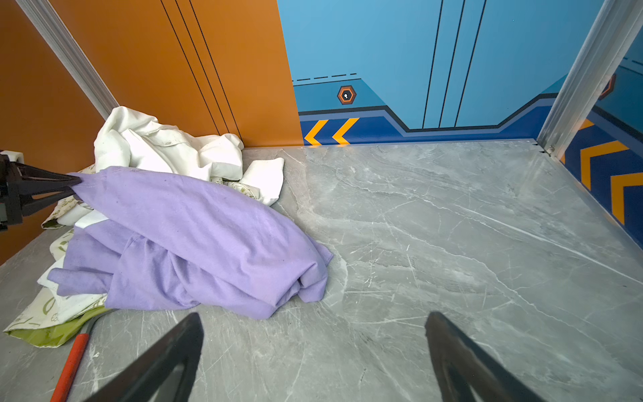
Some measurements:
viewer distance to the spot at (x=123, y=183):
384 mm
the spot at (x=122, y=74) depth (from camera):
657 mm
depth of the spot at (x=414, y=254):
346 mm
the spot at (x=562, y=327) camera depth:
254 mm
